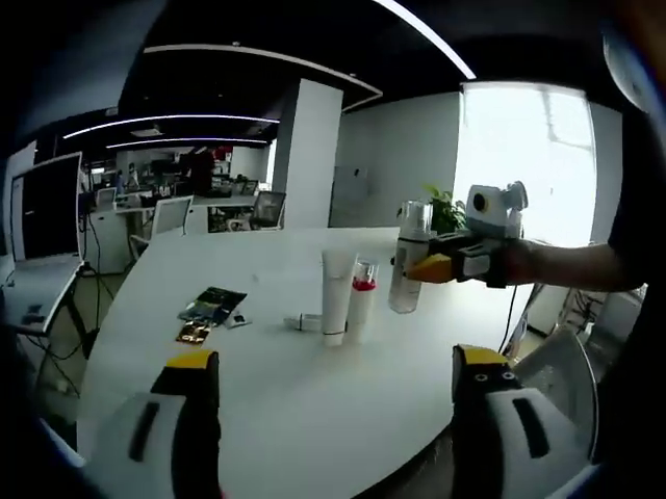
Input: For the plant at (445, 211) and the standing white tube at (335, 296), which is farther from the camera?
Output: plant
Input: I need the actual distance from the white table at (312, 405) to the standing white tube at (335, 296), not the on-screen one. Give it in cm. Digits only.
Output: 18
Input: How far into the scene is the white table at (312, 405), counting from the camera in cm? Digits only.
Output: 25
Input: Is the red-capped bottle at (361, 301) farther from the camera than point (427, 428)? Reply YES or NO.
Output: YES
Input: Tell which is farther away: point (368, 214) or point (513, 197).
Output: point (368, 214)
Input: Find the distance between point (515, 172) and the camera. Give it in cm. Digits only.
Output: 166
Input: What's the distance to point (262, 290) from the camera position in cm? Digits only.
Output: 56
